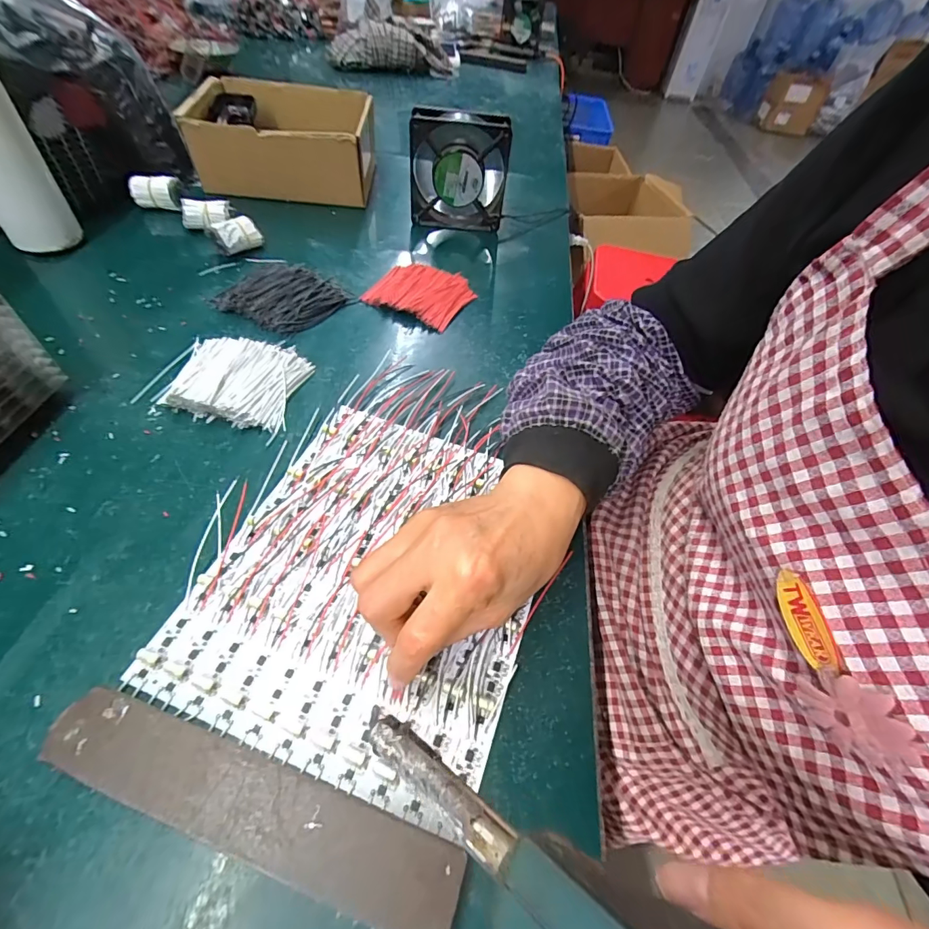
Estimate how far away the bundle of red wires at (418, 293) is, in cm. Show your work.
Edges: (361, 300), (476, 295)
Actual span: about 12.9 cm
Apparent span = sqrt((476 - 361)^2 + (300 - 295)^2) = 115 px
Focal length: about 440 px
Distance from the camera = focal length * actual span / apparent span = 440 * 12.9 / 115 = 49.4 cm
